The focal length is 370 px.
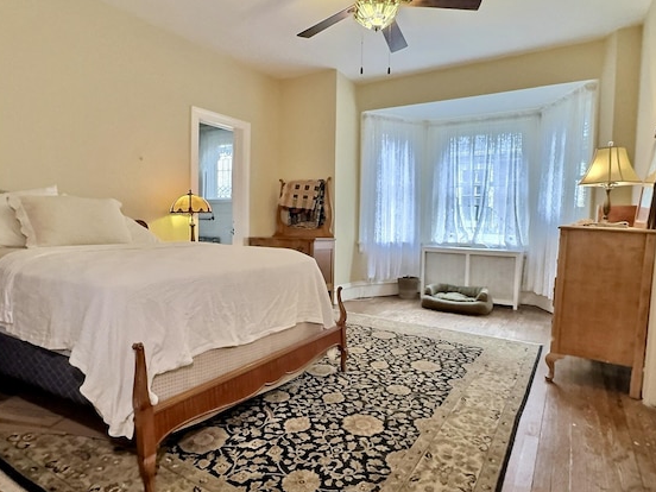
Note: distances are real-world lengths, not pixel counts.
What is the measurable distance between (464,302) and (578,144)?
2.05 metres

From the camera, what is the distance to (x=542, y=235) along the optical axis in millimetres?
4243

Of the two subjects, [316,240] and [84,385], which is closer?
[84,385]

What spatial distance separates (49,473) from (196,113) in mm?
3472

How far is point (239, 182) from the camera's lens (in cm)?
467

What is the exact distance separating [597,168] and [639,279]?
86 cm

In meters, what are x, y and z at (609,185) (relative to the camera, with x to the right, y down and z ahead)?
(1.98, -0.42, 2.52)

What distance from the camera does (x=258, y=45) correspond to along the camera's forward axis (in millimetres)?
4009

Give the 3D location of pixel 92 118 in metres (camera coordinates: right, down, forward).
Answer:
(-2.00, -1.09, 3.26)

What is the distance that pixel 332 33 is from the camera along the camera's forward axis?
3.67 m

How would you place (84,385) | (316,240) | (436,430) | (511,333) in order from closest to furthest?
(84,385) < (436,430) < (511,333) < (316,240)

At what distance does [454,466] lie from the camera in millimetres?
1529

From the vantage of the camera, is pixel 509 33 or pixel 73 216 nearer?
pixel 73 216

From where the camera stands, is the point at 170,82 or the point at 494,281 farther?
the point at 494,281

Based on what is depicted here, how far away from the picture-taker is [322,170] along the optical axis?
4.74 meters

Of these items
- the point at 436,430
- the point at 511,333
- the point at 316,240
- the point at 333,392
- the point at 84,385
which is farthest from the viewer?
the point at 316,240

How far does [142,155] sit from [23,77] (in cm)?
99

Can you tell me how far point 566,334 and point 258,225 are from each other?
3.62 meters

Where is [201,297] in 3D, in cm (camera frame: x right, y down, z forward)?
(-54, 22, 164)

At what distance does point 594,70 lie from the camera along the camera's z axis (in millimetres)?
3553

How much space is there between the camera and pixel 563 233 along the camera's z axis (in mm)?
2380

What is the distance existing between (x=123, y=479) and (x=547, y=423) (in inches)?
77.3

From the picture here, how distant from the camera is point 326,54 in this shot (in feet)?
13.6
